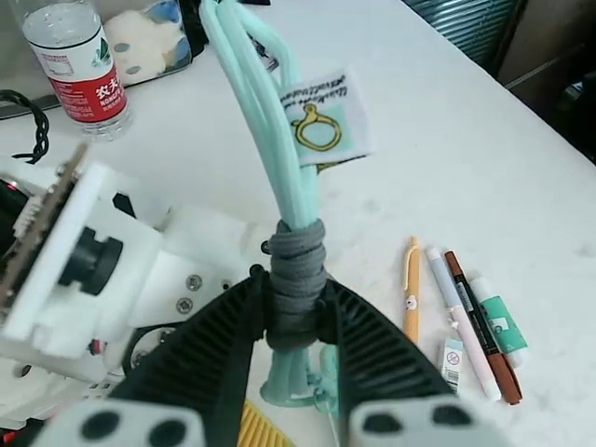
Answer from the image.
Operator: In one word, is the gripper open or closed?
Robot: Closed
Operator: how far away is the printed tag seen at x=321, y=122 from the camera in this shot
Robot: About 12.3 cm from the camera.
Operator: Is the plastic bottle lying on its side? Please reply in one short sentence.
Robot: No, the bottle is standing upright.
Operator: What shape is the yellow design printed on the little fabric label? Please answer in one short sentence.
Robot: It is shaped like a ring.
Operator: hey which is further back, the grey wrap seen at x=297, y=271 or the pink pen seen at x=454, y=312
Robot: The pink pen.
